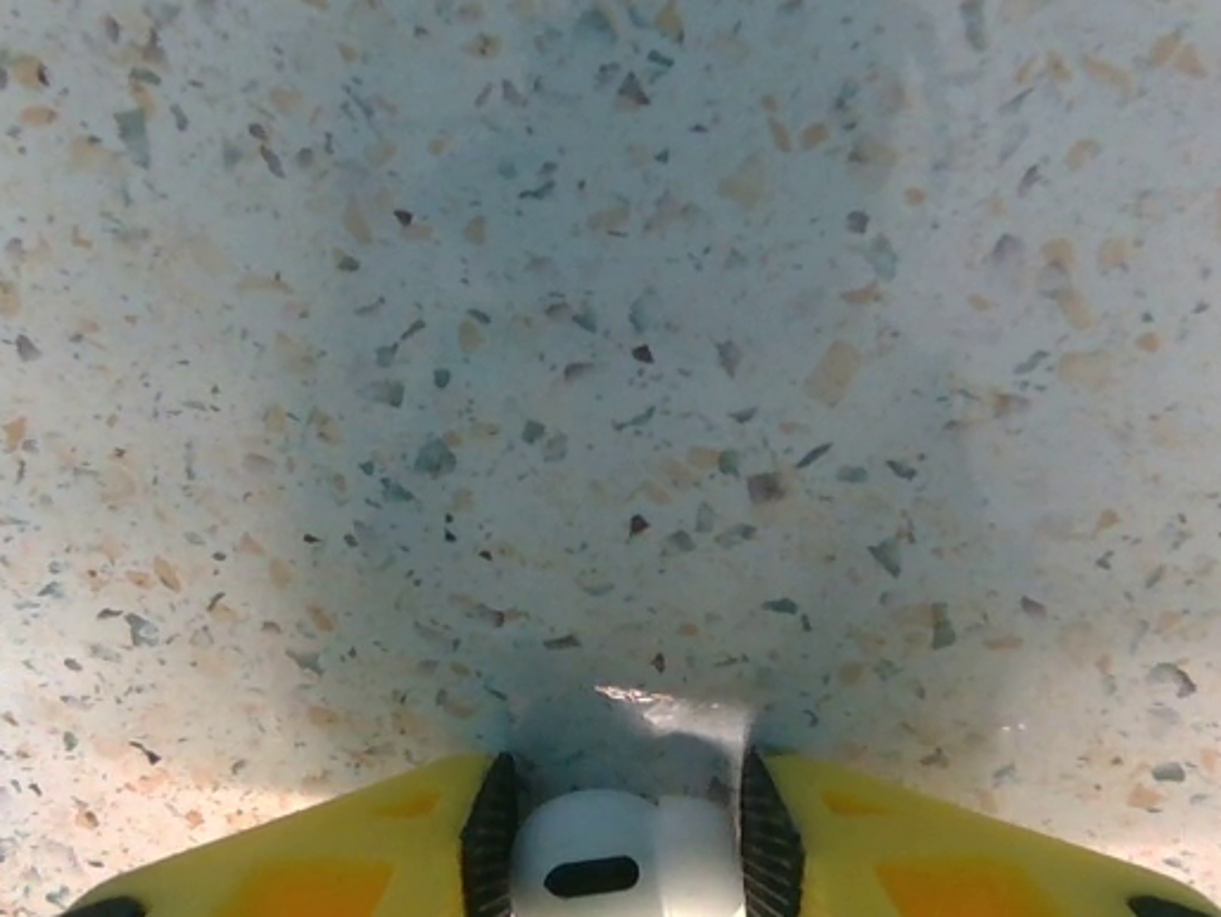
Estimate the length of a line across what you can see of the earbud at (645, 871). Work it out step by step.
True size ≈ 2.1 cm
Opposite edges: (512, 892), (735, 857)
Size in pixels = √((735 − 512)² + (892 − 857)²) = 226 px
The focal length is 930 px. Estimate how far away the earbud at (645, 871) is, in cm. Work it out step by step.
Distance from the camera = focal length × true size ÷ size in pixels = 930 × 2.1 ÷ 226 = 8.6 cm
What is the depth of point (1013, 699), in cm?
8.6
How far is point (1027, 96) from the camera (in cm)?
6.9
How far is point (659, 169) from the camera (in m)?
0.07
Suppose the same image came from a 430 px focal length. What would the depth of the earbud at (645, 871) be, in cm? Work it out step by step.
Distance from the camera = focal length × true size ÷ size in pixels = 430 × 2.1 ÷ 226 = 4.0 cm
